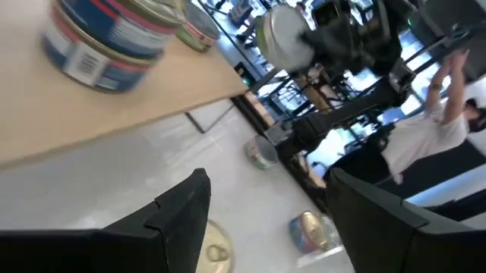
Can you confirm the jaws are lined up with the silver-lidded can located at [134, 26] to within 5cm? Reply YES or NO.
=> NO
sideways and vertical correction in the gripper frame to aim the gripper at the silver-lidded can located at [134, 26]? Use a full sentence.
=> Aligning the claw with the silver-lidded can located at [134, 26] in the end effector's frame takes 3.4in left and 2.8in up.
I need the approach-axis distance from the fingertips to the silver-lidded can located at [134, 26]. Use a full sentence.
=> Ignoring sideways offset, the silver-lidded can located at [134, 26] is ahead of the fingertips along the tool axis by 3.4in.
